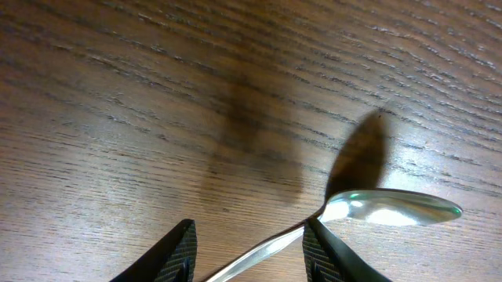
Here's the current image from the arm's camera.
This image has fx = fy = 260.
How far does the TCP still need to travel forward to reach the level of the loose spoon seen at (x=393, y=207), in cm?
0.9
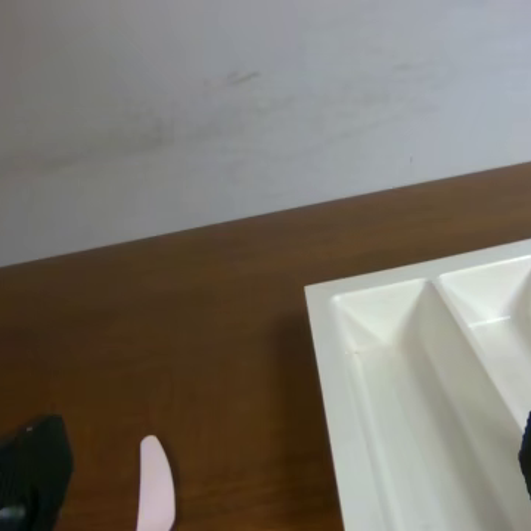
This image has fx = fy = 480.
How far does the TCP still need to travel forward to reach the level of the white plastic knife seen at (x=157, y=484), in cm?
13.3
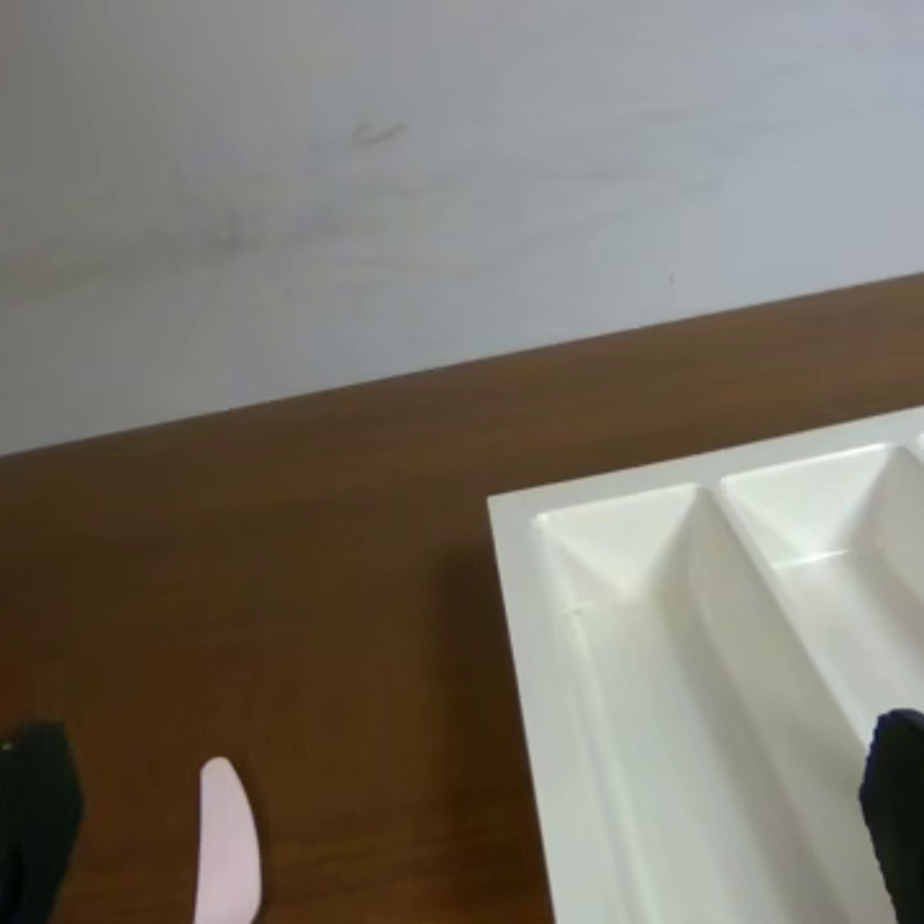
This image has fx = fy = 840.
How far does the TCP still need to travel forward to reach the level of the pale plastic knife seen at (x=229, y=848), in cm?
13.1
